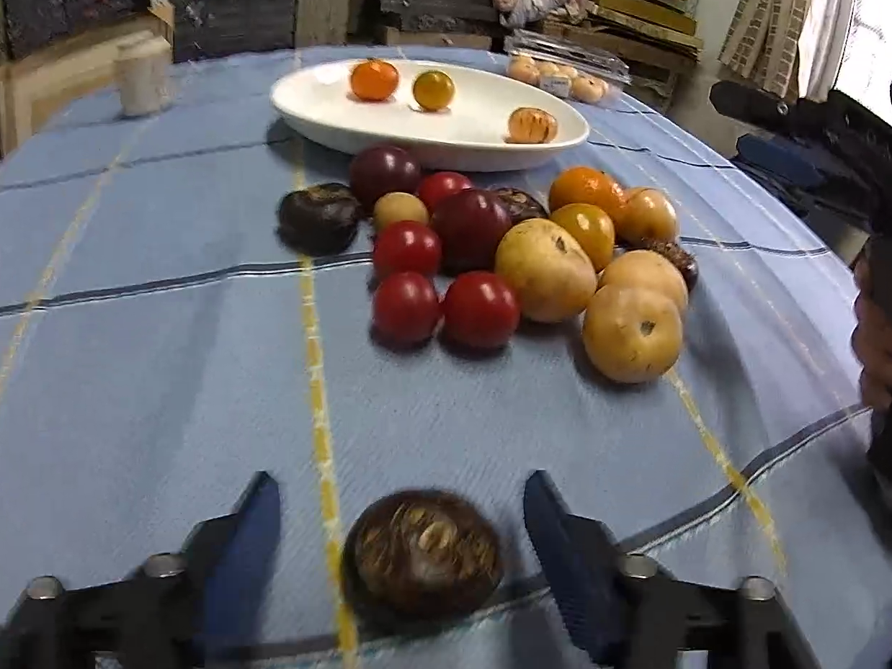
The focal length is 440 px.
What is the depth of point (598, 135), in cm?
38.7
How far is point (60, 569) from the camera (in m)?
0.10
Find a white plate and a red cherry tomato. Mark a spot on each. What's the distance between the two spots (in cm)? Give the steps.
White plate: pixel (438, 145), depth ≈ 22.4 cm
Red cherry tomato: pixel (406, 307), depth ≈ 15.8 cm
Difference across the image ≈ 10.3 cm
Depth difference = 22.4 - 15.8 = 6.6 cm
Total distance = √(difference across the image² + depth difference²) = √(10.3² + 6.6²) = 12.2 cm
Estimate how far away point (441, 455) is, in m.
0.14
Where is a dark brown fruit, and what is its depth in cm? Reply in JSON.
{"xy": [318, 219], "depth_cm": 19.9}
